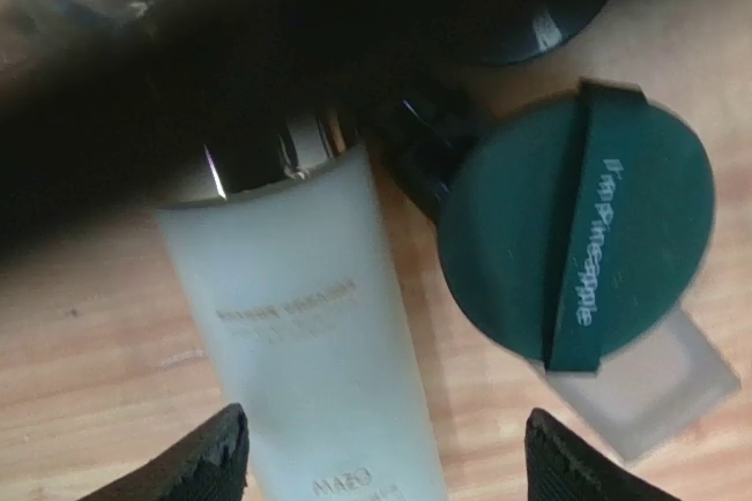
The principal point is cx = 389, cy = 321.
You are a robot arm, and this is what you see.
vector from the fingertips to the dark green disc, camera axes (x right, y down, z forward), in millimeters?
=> (34, -35, -18)
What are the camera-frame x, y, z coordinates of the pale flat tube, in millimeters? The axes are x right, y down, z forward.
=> (58, 16, 163)
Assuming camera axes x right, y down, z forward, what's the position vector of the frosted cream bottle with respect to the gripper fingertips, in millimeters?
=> (-13, -3, -3)
